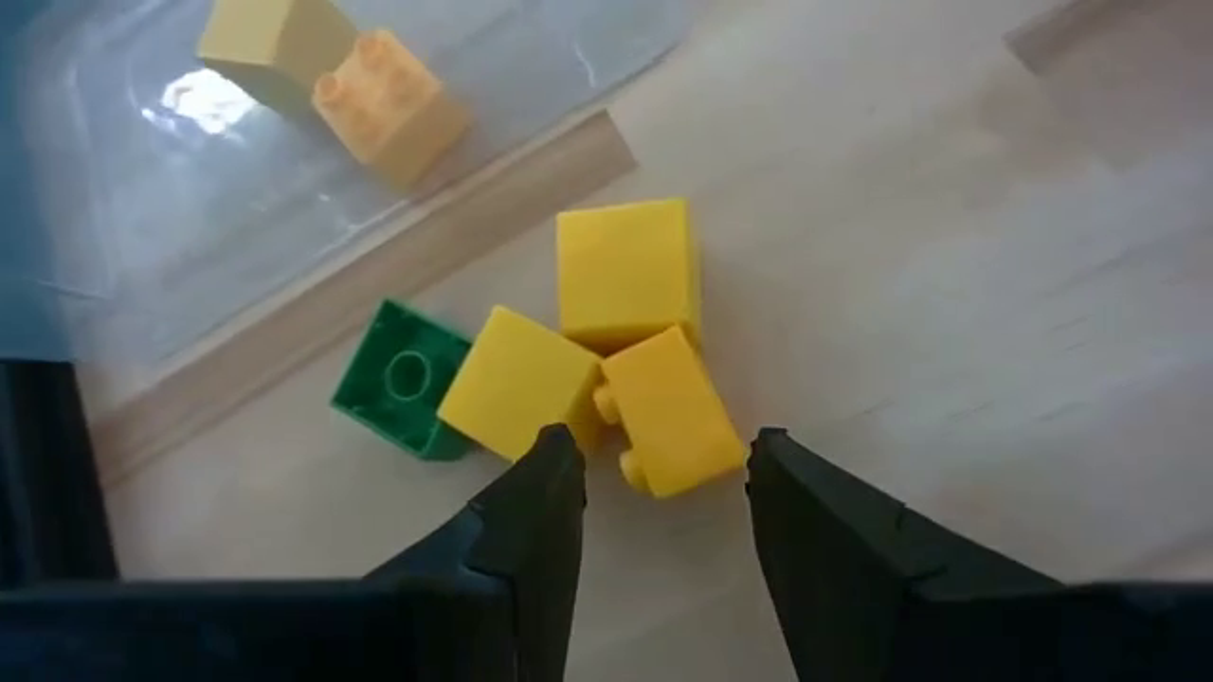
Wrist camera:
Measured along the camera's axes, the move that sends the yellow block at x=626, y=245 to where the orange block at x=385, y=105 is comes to 67 mm left, 45 mm up and 32 mm forward.
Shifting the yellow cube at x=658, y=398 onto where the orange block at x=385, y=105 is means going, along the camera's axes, 73 mm left, 79 mm up and 42 mm forward.
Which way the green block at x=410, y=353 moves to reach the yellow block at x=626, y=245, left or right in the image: right.
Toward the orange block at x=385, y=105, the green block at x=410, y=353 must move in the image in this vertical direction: up.
